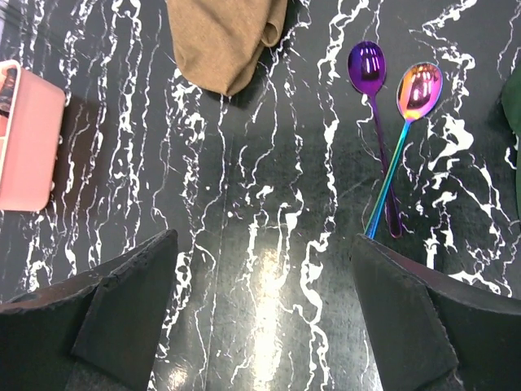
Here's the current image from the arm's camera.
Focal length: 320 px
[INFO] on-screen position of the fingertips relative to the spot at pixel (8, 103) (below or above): below
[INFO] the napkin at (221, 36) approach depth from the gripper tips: 31.7 centimetres
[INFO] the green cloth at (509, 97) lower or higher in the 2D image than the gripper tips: higher
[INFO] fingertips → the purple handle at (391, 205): 22.1 centimetres
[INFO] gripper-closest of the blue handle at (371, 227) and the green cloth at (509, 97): the blue handle
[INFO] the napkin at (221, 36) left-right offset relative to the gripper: 4.8 centimetres to the left
